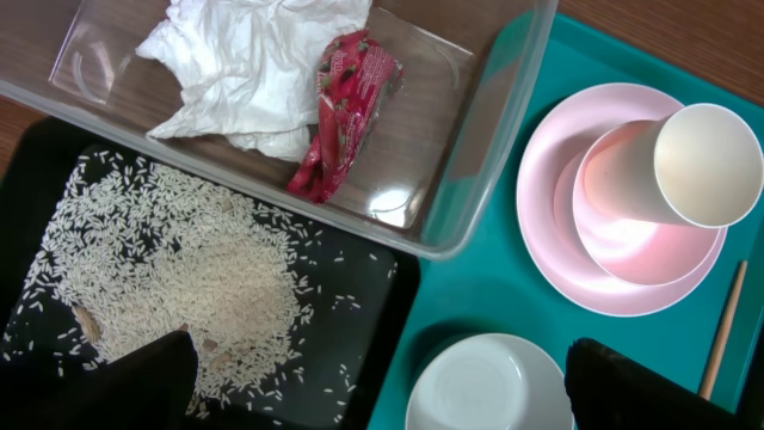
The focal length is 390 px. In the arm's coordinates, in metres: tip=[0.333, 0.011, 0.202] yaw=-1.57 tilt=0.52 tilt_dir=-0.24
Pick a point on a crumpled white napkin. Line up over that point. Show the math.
Crumpled white napkin: pixel (251, 66)
Where the gripper would land: (344, 271)
Error right in the image: about -0.067 m
Error up in the image: about 0.142 m
Image right, in the arm's axes = (cos(yaw), sin(yaw)) = (cos(-1.57), sin(-1.57)) = (0.001, -1.000)
Image up, in the arm's axes = (-sin(yaw), cos(yaw)) = (1.000, 0.001)
Move = error right * image right + error up * image up = -0.067 * (0.001, -1.000) + 0.142 * (1.000, 0.001) = (0.142, 0.067) m
Target = tip + move = (0.333, 0.011) + (0.142, 0.067) = (0.475, 0.078) m
Length of the move = sqrt(0.142^2 + 0.067^2) = 0.157 m
Lined up before moving (within 0.02 m)? 0.157 >= 0.02, so no
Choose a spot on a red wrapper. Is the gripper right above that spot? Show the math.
Red wrapper: pixel (347, 114)
Where the gripper would land: (344, 271)
Error right in the image: about -0.002 m
Error up in the image: about 0.105 m
Image right, in the arm's axes = (cos(yaw), sin(yaw)) = (cos(-1.57), sin(-1.57)) = (0.001, -1.000)
Image up, in the arm's axes = (-sin(yaw), cos(yaw)) = (1.000, 0.001)
Move = error right * image right + error up * image up = -0.002 * (0.001, -1.000) + 0.105 * (1.000, 0.001) = (0.105, 0.002) m
Target = tip + move = (0.333, 0.011) + (0.105, 0.002) = (0.438, 0.013) m
Length of the move = sqrt(0.105^2 + 0.002^2) = 0.105 m
Lined up (within 0.02 m)? 0.105 >= 0.02, so no
